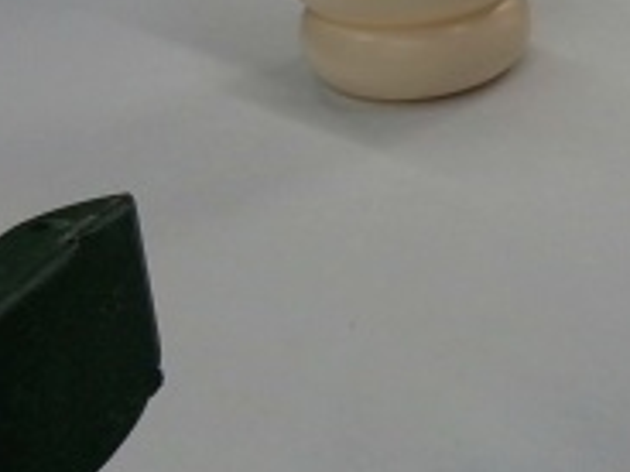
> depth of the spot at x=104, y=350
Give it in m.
Approx. 0.086 metres
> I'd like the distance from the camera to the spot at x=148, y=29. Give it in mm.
Approx. 437 millimetres
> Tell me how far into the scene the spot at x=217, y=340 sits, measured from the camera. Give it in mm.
Approx. 215 millimetres
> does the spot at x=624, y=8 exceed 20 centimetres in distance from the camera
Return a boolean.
True
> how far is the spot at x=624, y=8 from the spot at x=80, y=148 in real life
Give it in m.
Approx. 0.266 metres
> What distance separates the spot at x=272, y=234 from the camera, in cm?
Approx. 25.2 centimetres
